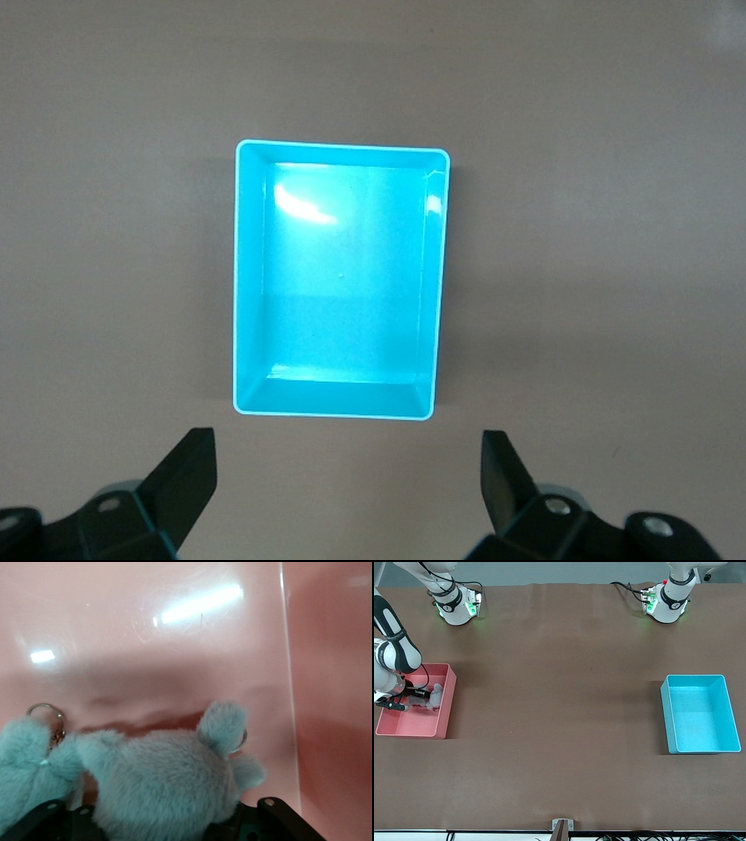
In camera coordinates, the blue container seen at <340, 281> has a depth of 0.628 metres.
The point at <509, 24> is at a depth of 0.592 metres.
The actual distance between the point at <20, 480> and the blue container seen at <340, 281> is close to 0.546 metres.
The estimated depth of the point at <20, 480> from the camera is 0.649 metres.
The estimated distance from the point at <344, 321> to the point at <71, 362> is 0.389 metres.
